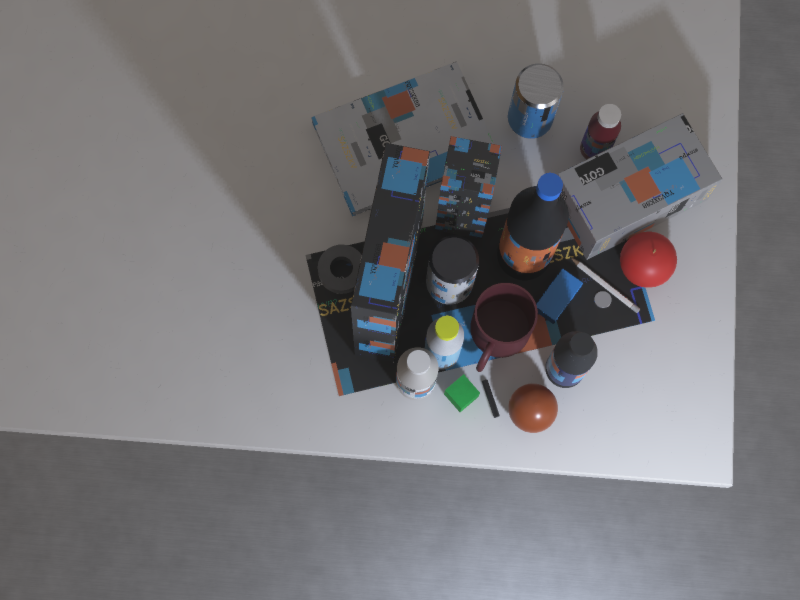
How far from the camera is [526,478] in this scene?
2541 millimetres

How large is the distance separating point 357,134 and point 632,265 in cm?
43.0

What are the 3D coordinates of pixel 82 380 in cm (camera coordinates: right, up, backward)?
(-43.5, -11.0, -184.7)

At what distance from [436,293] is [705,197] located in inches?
16.04

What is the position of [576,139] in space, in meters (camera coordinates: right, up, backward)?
(0.255, 0.232, -1.943)

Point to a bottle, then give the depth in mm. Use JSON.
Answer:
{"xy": [416, 373], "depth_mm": 1725}

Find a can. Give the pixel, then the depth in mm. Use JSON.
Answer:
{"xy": [452, 269], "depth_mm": 1765}

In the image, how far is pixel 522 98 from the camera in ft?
6.00

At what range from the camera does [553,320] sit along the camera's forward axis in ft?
6.10

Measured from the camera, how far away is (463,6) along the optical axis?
1.99 m

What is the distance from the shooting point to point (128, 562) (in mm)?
2492

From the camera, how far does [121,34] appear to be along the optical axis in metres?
1.97

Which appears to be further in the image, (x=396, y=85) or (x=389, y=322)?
(x=396, y=85)

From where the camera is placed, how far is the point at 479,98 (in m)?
1.96

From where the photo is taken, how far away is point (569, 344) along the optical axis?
1712 mm

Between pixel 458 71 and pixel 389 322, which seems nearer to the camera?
pixel 389 322

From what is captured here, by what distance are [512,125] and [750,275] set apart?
91.2cm

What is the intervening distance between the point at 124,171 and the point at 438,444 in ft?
1.94
